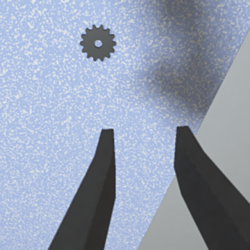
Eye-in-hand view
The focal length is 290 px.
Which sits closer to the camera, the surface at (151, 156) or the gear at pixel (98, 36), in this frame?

the gear at pixel (98, 36)

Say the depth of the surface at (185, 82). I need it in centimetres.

41.6cm

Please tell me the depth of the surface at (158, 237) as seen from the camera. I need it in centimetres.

201.2cm

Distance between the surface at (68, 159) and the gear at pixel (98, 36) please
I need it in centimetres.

20.7cm

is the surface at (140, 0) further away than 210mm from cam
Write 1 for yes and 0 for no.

1

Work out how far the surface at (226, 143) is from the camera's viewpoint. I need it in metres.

1.634m

